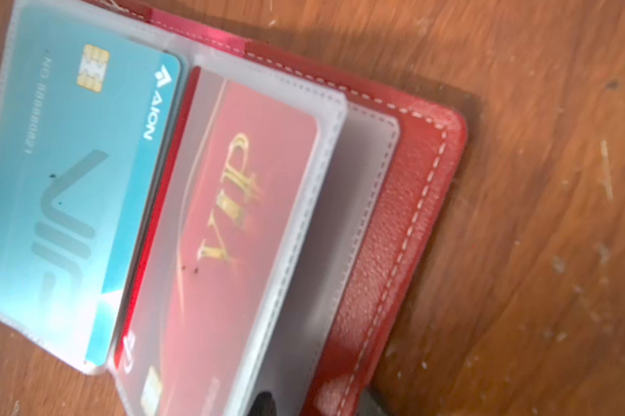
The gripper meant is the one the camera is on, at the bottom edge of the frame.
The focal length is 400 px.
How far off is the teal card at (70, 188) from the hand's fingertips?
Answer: 8.8 cm
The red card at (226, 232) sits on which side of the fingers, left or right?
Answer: Left
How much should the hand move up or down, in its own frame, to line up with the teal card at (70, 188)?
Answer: Up 3.4 cm
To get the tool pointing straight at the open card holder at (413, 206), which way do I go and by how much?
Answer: Right 2.1 cm / up 4.6 cm
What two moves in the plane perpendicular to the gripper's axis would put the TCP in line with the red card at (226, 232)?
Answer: Left 2.0 cm / up 3.6 cm
